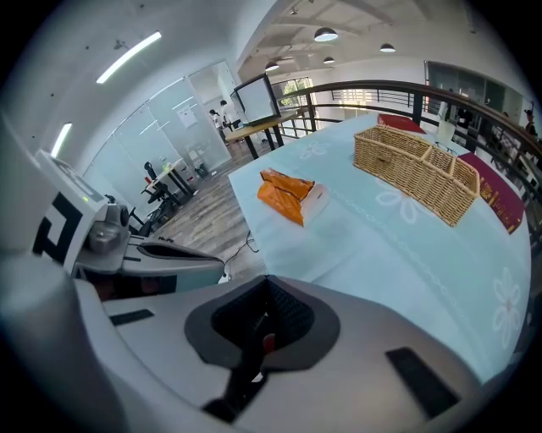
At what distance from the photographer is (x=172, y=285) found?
0.272 feet

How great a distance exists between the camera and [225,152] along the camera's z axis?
10.193ft

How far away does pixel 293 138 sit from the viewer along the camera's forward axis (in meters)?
2.318

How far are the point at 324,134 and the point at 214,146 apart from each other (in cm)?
320.7

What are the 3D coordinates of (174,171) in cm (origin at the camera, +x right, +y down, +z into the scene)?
(-196.0, -89.0, 218.3)

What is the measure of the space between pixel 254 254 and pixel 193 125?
126.74 inches

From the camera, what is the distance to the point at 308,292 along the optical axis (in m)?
0.073

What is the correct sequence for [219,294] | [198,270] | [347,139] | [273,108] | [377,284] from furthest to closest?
[273,108] > [347,139] > [377,284] > [198,270] > [219,294]

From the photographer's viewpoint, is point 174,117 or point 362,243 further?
point 174,117

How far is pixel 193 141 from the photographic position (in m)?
2.590

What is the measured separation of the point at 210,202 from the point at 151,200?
6.345 ft

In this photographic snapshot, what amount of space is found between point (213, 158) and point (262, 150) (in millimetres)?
1310

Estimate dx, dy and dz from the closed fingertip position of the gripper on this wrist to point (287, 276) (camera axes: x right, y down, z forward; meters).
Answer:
(0.037, 0.051, 0.096)

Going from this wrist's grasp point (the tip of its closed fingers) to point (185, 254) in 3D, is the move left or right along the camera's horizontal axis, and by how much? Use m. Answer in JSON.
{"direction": "left", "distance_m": 0.085}

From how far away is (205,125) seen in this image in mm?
2517

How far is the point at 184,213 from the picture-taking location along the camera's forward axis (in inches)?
85.42

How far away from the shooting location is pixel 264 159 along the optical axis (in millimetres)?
530

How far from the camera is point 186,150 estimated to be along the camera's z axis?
2626 millimetres

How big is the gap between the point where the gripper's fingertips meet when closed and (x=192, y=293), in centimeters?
5.9

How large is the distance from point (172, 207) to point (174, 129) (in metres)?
1.827

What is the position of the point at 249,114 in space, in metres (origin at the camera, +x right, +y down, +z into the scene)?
(-0.226, -1.107, 1.191)

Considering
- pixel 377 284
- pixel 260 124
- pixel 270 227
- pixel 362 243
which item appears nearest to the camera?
pixel 377 284

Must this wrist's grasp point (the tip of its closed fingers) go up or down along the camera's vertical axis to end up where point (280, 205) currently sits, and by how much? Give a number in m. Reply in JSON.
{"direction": "up", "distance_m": 0.072}

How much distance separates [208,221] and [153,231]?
1.795 metres

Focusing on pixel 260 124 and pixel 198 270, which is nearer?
pixel 198 270

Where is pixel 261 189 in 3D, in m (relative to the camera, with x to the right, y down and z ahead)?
(-0.022, -0.065, 0.320)

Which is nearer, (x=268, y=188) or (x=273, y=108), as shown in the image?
(x=268, y=188)
